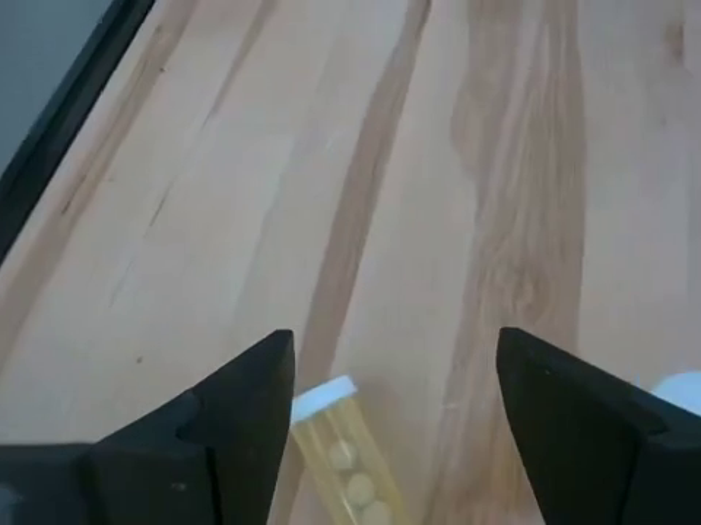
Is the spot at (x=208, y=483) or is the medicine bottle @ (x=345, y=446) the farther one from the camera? the medicine bottle @ (x=345, y=446)
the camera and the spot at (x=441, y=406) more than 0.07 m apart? yep
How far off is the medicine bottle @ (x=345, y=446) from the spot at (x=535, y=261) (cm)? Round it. about 11 cm
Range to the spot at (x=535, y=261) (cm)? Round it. about 20 cm
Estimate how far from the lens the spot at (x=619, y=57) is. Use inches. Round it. about 10 in
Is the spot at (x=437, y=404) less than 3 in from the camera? nope
